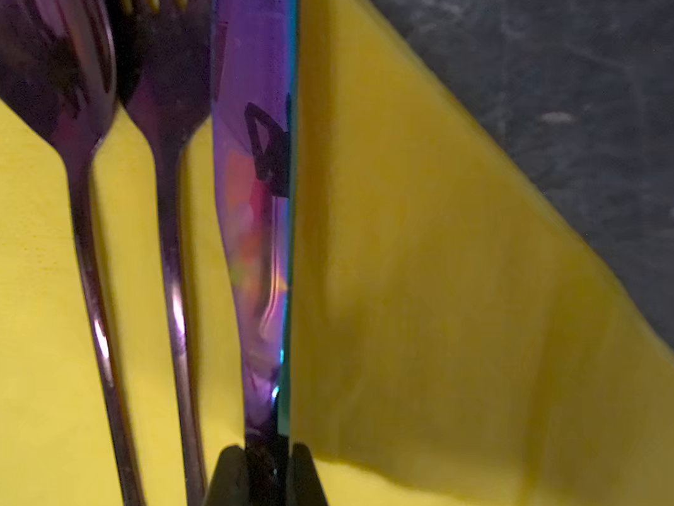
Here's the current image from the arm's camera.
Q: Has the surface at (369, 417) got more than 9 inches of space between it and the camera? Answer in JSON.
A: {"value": false}
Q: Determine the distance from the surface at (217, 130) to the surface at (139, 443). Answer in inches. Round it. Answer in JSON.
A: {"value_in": 4}
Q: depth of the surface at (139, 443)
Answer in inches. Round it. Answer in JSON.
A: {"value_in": 5}
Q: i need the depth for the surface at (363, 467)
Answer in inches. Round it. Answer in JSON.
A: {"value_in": 4}
